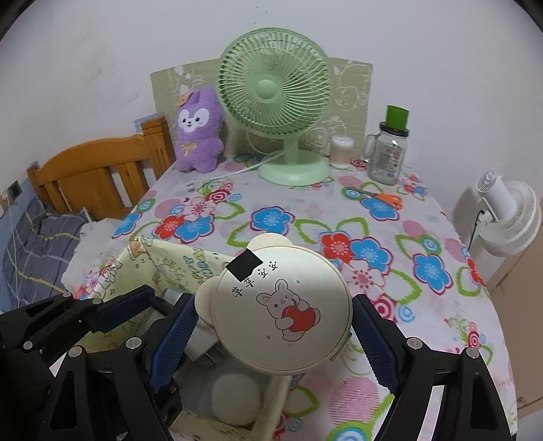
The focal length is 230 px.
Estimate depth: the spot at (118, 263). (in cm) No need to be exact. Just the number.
20
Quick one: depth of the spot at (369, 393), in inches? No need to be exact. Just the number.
7
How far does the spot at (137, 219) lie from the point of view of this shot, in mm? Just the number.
413
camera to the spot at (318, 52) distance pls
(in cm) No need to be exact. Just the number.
28
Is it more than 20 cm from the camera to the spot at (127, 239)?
Yes.
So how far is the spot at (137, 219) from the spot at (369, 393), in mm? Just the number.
495
